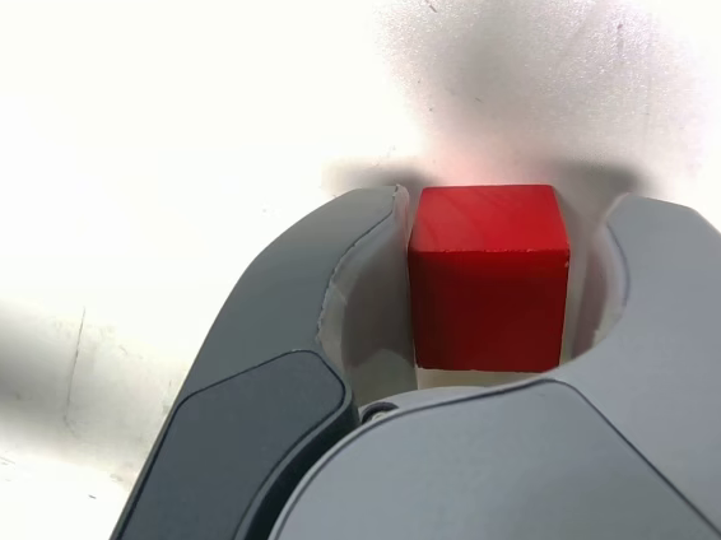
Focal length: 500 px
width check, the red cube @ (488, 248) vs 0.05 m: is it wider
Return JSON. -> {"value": false}
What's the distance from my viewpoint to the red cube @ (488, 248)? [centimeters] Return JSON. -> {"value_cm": 12.0}
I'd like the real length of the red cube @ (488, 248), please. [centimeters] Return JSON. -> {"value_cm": 5.3}
